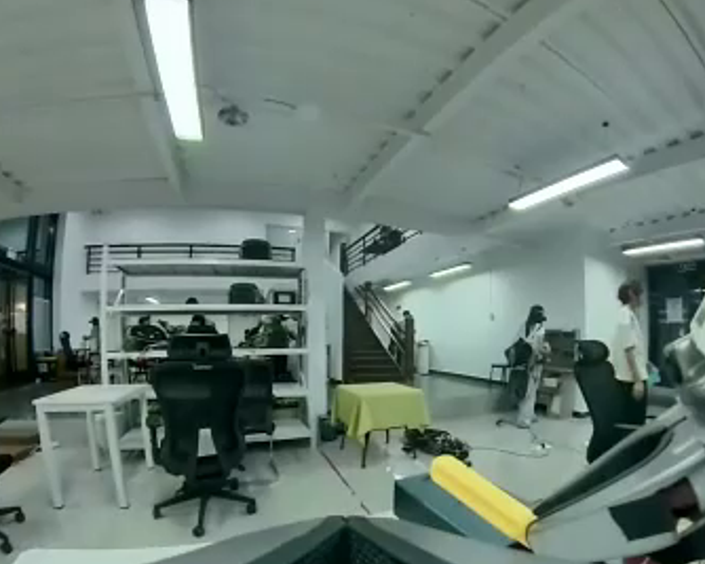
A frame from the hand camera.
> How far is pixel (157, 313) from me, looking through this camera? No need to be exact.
Maybe 277 cm.
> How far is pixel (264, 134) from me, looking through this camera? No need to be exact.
Maybe 278 cm.
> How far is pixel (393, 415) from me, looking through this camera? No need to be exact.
Maybe 249 cm.
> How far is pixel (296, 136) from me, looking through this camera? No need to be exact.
Maybe 285 cm.
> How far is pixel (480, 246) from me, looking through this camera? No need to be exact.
Maybe 552 cm.
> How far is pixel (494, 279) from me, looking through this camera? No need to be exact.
Maybe 556 cm.
